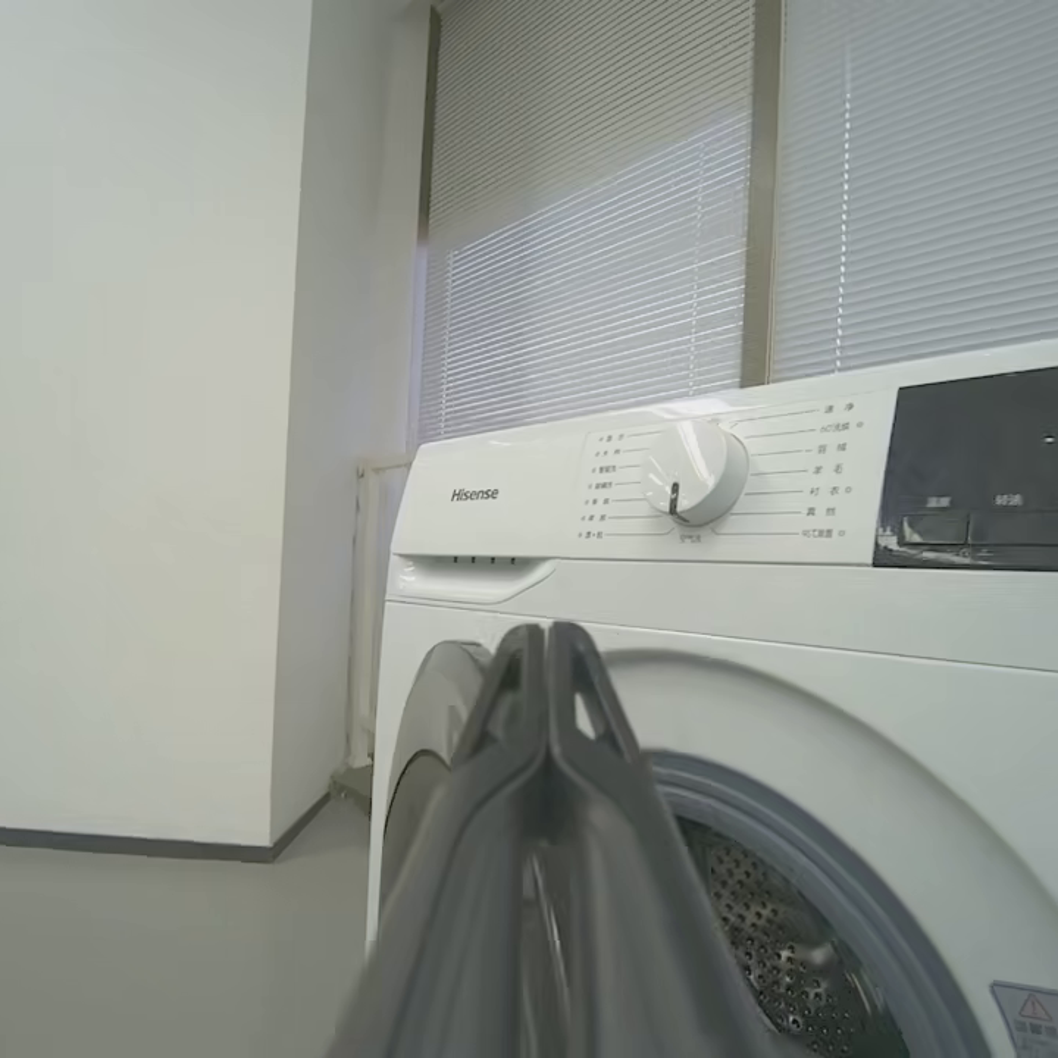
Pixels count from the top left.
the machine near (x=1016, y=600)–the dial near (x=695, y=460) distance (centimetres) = 13
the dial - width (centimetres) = 5
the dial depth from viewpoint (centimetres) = 33
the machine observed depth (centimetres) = 25
